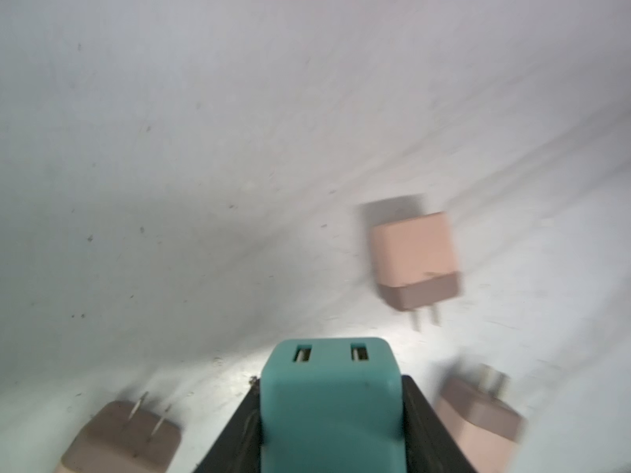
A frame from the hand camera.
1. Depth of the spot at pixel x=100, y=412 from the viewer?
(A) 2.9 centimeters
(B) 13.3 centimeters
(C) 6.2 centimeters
(B) 13.3 centimeters
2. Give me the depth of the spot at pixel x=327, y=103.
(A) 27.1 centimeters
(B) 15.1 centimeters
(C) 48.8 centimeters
(B) 15.1 centimeters
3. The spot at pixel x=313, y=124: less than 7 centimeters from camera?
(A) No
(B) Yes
(A) No
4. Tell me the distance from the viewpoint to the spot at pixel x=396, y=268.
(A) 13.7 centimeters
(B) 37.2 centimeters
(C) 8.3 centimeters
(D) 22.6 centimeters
(A) 13.7 centimeters
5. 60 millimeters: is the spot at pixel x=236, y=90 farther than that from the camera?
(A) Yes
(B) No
(A) Yes
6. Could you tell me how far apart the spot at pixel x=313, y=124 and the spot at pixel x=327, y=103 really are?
1.4 centimeters
